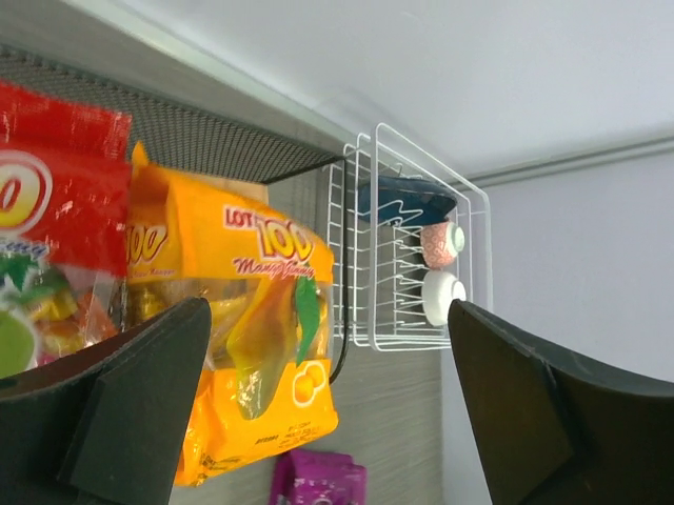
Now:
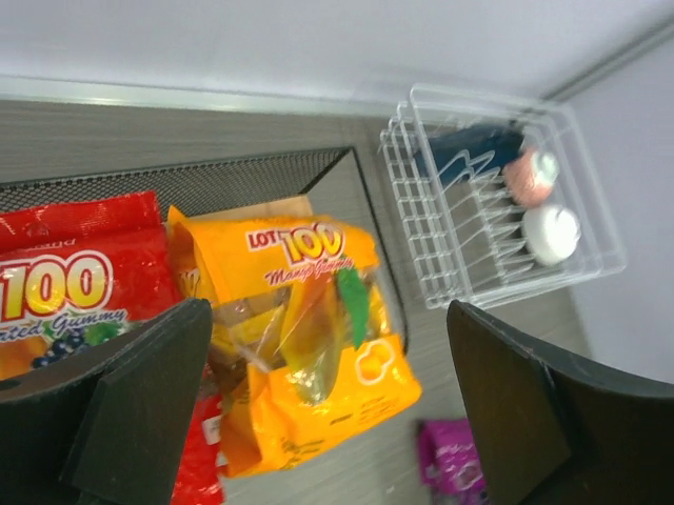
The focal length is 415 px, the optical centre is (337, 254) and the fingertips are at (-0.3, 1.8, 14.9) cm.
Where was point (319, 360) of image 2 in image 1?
[265, 369]
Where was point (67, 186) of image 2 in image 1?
[17, 64]
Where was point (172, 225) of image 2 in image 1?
[138, 165]
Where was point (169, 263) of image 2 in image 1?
[127, 208]
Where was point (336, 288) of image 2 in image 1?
[292, 296]
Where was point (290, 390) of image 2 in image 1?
[232, 396]
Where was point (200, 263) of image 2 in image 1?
[172, 222]
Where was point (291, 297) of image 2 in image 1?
[256, 292]
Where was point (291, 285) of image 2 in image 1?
[258, 279]
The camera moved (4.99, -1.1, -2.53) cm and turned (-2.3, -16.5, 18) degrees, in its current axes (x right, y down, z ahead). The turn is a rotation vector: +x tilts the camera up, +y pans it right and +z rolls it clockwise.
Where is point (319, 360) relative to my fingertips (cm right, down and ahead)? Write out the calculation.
Same point in image 1: (265, 369)
Lens distortion: small
Without the rotation = (265, 369) rotated by (2.3, 16.5, -18) degrees = (420, 350)
Disparity in x = 420 - 319 = 101 px
Pixels from centre = 420 - 337 = 83 px
Depth = (focal length * move right - pixels from centre * move ahead) / disparity = (415 * 4.99 - 83 * (-2.53)) / 101 = (2070.85 - (-209.99)) / 101 = 2280.84 / 101 = 22.6 cm
Right of the camera = (x - centre x) * depth / focal length = (319 - 337) * 22.6 / 415 = -1.0 cm
Down from the camera = (y - centre y) * depth / focal length = (360 - 254) * 22.6 / 415 = 5.8 cm
Offset = (right, down, depth) - fingertips = (-1.0, 5.8, 22.6) - (-0.3, 1.8, 14.9) = (-0.7, 4.0, 7.7) cm
Between the fingers? no
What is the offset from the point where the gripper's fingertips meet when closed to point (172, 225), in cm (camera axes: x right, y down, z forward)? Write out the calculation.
Same point in image 1: (138, 165)
Lens distortion: small
Without the rotation = (138, 165) rotated by (2.3, 16.5, -18) degrees = (250, 200)
Disparity in x = 250 - 172 = 78 px
Pixels from centre = 250 - 337 = -87 px
Depth = (focal length * move right - pixels from centre * move ahead) / disparity = (415 * 4.99 - (-87) * (-2.53)) / 78 = (2070.85 - 220.11) / 78 = 1850.74 / 78 = 23.7 cm
Right of the camera = (x - centre x) * depth / focal length = (172 - 337) * 23.7 / 415 = -9.4 cm
Down from the camera = (y - centre y) * depth / focal length = (225 - 254) * 23.7 / 415 = -1.7 cm
Offset = (right, down, depth) - fingertips = (-9.4, -1.7, 23.7) - (-0.3, 1.8, 14.9) = (-9.1, -3.5, 8.8) cm
Between the fingers? no
